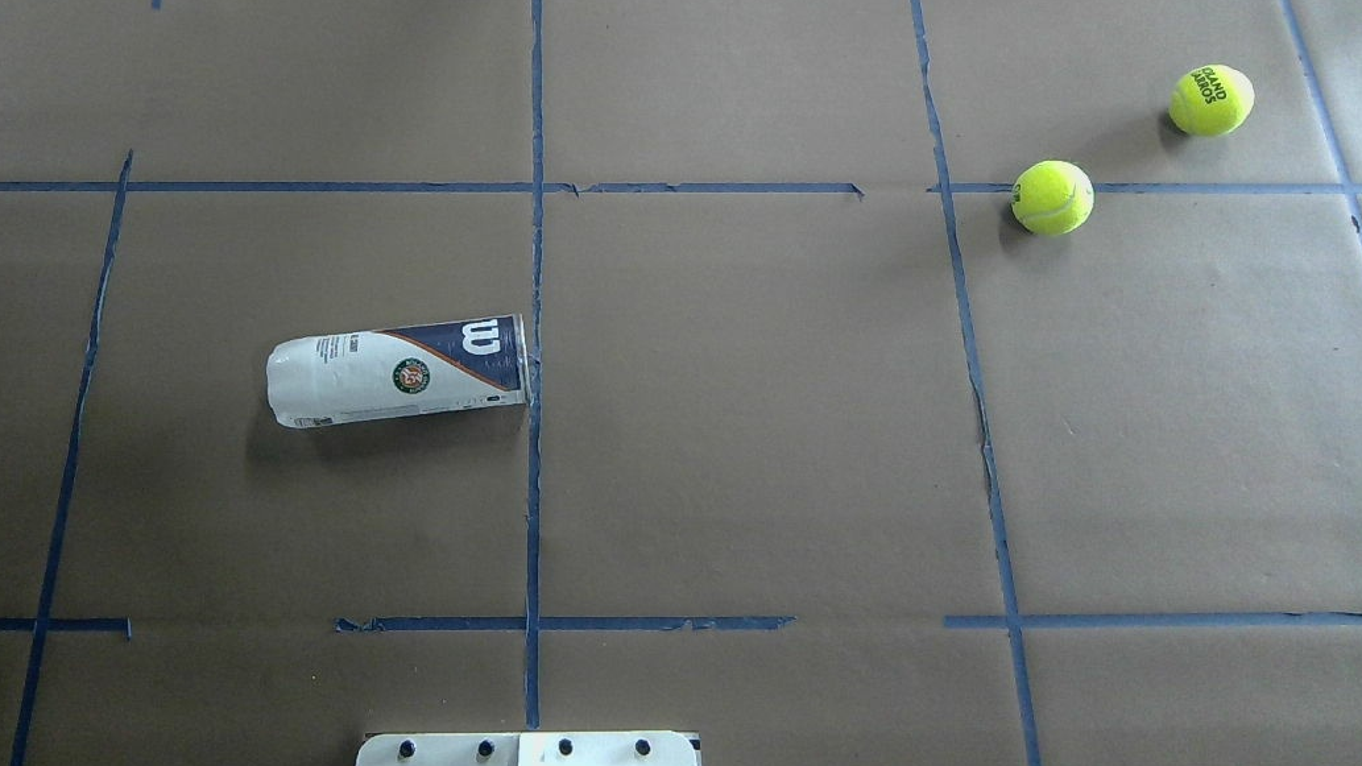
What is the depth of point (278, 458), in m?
0.80
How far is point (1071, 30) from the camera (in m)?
0.97
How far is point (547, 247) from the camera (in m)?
0.87
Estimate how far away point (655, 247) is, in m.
0.88
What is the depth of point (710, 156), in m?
0.91
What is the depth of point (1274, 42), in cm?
97.1
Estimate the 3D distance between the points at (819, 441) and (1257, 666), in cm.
38.8
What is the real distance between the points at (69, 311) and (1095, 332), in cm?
94.7
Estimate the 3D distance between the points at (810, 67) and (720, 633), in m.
0.56
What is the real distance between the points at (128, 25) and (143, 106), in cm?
10.2
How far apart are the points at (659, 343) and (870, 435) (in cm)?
20.2
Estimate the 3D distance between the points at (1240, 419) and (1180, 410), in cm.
5.4
